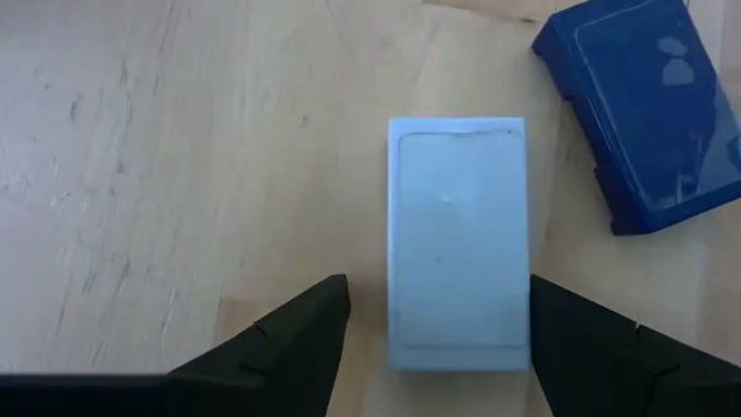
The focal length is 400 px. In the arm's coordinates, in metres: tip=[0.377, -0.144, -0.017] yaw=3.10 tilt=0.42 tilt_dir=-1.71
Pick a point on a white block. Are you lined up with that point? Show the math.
White block: pixel (459, 222)
Where the gripper would land: (434, 289)
Error right in the image ≈ 0.004 m
Error up in the image ≈ 0.017 m
Image right, in the arm's axes = (cos(yaw), sin(yaw)) = (cos(3.10), sin(3.10)) = (-0.999, 0.042)
Image up, in the arm's axes = (-sin(yaw), cos(yaw)) = (-0.042, -0.999)
Move = error right × image right + error up × image up = 0.004 × (-0.999, 0.042) + 0.017 × (-0.042, -0.999) = (-0.005, -0.017) m
Target = tip + move = (0.377, -0.144) + (-0.005, -0.017) = (0.372, -0.161) m
Length of the move = √((-0.005)² + (-0.017)²) = 0.018 m
Lined up (within 0.02 m)? 0.018 < 0.02, so yes
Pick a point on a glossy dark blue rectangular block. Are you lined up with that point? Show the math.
Glossy dark blue rectangular block: pixel (618, 45)
Where the gripper would land: (434, 289)
Error right in the image ≈ 0.045 m
Error up in the image ≈ 0.063 m
Image right, in the arm's axes = (cos(yaw), sin(yaw)) = (cos(3.10), sin(3.10)) = (-0.999, 0.042)
Image up, in the arm's axes = (-sin(yaw), cos(yaw)) = (-0.042, -0.999)
Move = error right × image right + error up × image up = 0.045 × (-0.999, 0.042) + 0.063 × (-0.042, -0.999) = (-0.048, -0.061) m
Target = tip + move = (0.377, -0.144) + (-0.048, -0.061) = (0.329, -0.205) m
Length of the move = √((-0.048)² + (-0.061)²) = 0.078 m
Lined up (within 0.02 m)? 0.078 ≥ 0.02, so no
